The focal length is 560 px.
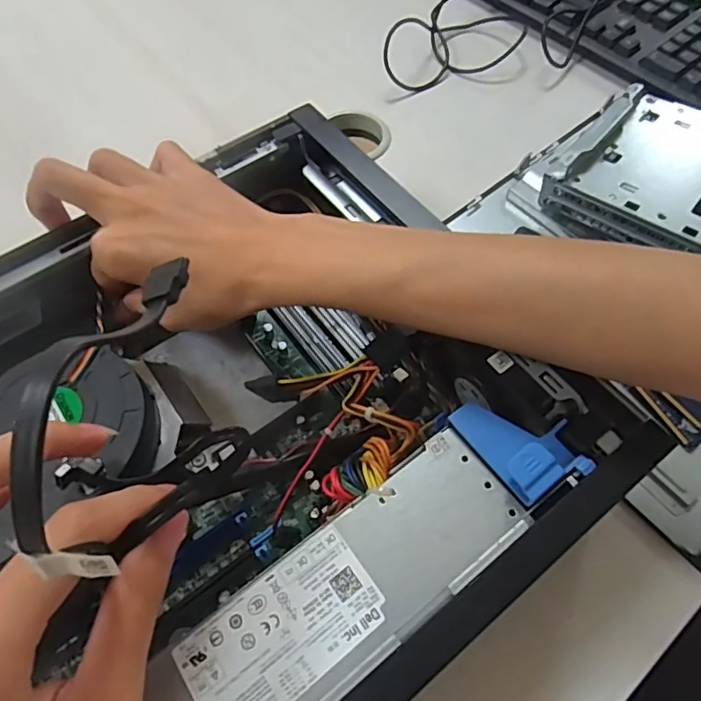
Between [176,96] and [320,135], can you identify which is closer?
[320,135]

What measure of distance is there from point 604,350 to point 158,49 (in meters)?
0.525

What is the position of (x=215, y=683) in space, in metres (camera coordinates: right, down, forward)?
(-0.051, 0.126, 0.220)

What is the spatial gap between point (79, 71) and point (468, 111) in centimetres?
36.9

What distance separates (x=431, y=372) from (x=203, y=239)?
0.490 ft

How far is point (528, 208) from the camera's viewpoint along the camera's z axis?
1.376 feet

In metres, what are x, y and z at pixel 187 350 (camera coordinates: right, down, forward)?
(-0.101, 0.000, 0.348)

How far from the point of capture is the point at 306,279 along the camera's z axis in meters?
0.266

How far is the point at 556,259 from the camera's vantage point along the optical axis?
0.230 meters

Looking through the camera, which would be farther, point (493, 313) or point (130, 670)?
point (493, 313)

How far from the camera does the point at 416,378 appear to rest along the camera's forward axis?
335 millimetres

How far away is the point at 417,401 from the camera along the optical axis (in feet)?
1.093

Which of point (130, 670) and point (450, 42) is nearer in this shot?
point (130, 670)

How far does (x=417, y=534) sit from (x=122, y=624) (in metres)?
0.116

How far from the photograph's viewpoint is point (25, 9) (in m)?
0.576

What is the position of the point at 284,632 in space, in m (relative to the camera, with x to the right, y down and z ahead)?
(-0.026, 0.111, 0.226)

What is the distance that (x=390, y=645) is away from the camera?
214mm

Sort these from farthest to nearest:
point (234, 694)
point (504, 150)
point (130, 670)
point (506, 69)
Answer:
point (506, 69) → point (504, 150) → point (234, 694) → point (130, 670)

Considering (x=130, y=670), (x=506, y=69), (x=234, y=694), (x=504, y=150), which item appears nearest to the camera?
(x=130, y=670)

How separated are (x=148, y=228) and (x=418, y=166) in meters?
0.253

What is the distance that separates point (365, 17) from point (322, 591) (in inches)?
21.64

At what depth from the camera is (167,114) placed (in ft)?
1.638

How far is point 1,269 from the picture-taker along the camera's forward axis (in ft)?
1.001
